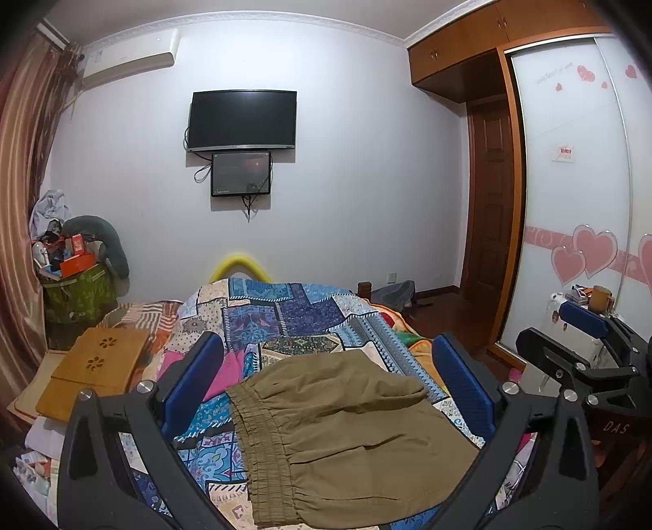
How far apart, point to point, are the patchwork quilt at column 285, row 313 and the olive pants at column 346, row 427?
My estimate is 1.9 ft.
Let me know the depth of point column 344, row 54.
4.9 ft, roughly.
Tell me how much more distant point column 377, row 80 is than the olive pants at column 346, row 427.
It's 4.3 ft deeper.
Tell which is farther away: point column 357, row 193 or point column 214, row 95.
Point column 357, row 193 is the more distant one.
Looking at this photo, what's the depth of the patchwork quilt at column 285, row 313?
The camera is 2.9 ft from the patchwork quilt at column 285, row 313.
